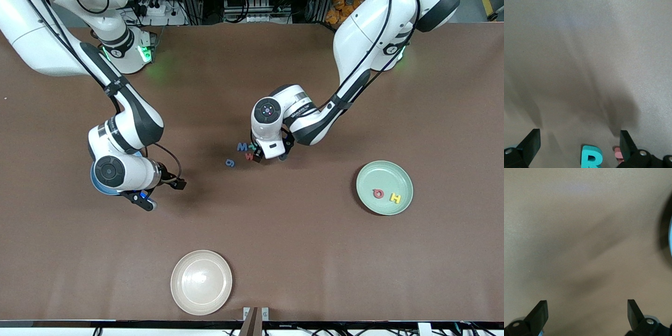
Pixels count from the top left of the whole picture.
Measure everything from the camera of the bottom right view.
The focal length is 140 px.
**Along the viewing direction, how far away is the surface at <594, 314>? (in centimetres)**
about 28.2cm

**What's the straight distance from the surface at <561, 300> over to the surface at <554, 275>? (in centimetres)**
about 5.8cm

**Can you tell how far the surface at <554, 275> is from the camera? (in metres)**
about 0.241m

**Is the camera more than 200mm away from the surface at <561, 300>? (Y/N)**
Y

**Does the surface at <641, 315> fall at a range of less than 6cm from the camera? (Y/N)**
N

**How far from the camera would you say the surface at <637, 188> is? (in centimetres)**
about 18.5cm

